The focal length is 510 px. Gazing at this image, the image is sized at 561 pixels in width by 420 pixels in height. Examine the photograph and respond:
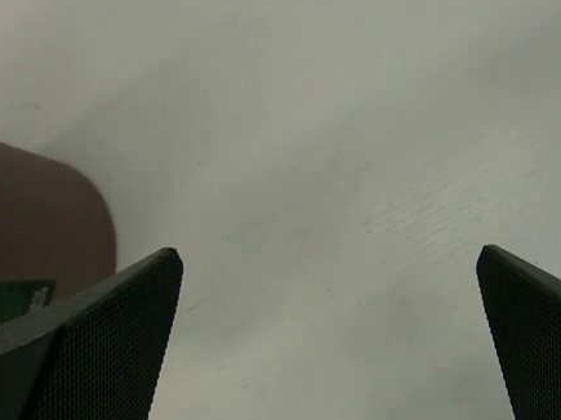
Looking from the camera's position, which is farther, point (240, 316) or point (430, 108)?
point (240, 316)

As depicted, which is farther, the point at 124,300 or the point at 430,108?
the point at 430,108

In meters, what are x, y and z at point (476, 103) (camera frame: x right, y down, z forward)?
(0.119, -0.065, 0.296)

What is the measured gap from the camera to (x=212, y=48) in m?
0.370

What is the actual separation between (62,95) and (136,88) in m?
0.069

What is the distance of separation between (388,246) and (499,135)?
0.094 meters

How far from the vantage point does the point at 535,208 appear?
0.277 meters

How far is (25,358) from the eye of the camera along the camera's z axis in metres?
0.081

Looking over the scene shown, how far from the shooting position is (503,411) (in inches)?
10.72

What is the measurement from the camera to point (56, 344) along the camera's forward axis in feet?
0.293

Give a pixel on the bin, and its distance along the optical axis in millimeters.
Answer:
(3, 208), 294 millimeters

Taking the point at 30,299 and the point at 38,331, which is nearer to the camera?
the point at 38,331

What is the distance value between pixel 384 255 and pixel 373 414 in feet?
0.307

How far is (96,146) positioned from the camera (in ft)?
1.308

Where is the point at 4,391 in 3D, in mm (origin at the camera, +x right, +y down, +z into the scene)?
(-39, 25, 76)

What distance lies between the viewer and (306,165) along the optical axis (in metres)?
0.333

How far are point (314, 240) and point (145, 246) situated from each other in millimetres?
126

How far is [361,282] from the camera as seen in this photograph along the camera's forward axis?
0.310 metres
